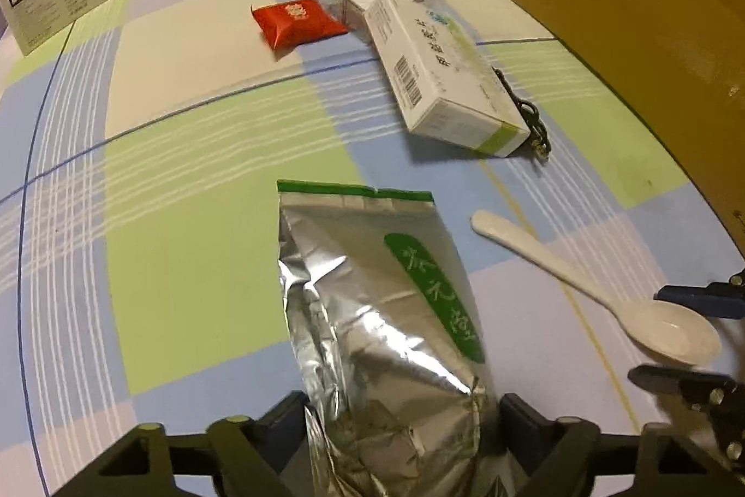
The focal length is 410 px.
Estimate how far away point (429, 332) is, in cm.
12.9
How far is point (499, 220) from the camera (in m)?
0.204
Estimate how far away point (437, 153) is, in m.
0.221
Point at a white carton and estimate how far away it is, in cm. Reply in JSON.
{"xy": [450, 94], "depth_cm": 17.7}
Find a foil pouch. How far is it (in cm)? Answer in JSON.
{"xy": [380, 311], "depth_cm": 12.8}
